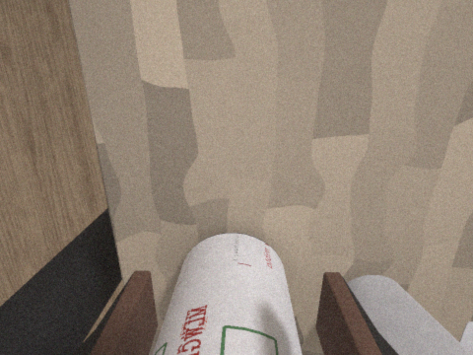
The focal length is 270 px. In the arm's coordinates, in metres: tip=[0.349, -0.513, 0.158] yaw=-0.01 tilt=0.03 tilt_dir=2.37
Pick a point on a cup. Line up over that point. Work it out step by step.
Cup: pixel (403, 319)
Where the gripper would land: (240, 196)
Error right in the picture ≈ 0.094 m
Error up in the picture ≈ -0.054 m
Picture right, in the arm's axes = (cos(yaw), sin(yaw)) = (cos(-0.01), sin(-0.01)) = (1.000, -0.010)
Picture up, in the arm's axes = (-sin(yaw), cos(yaw)) = (0.010, 1.000)
Move = error right × picture right + error up × picture up = 0.094 × (1.000, -0.010) + (-0.054) × (0.010, 1.000) = (0.093, -0.055) m
Goal = tip + move = (0.349, -0.513) + (0.093, -0.055) = (0.442, -0.568) m
Distance to move = √(0.093² + (-0.055)²) = 0.108 m
Already lined up (within 0.02 m)? 0.108 ≥ 0.02, so no
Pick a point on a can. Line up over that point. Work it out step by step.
Can: pixel (230, 302)
Where the gripper would land: (240, 196)
Error right in the picture ≈ -0.004 m
Error up in the picture ≈ -0.025 m
Picture right, in the arm's axes = (cos(yaw), sin(yaw)) = (cos(-0.01), sin(-0.01)) = (1.000, -0.010)
Picture up, in the arm's axes = (-sin(yaw), cos(yaw)) = (0.010, 1.000)
Move = error right × picture right + error up × picture up = -0.004 × (1.000, -0.010) + (-0.025) × (0.010, 1.000) = (-0.004, -0.025) m
Goal = tip + move = (0.349, -0.513) + (-0.004, -0.025) = (0.345, -0.538) m
Distance to move = √((-0.004)² + (-0.025)²) = 0.025 m
Already lined up (within 0.02 m)? 0.025 ≥ 0.02, so no
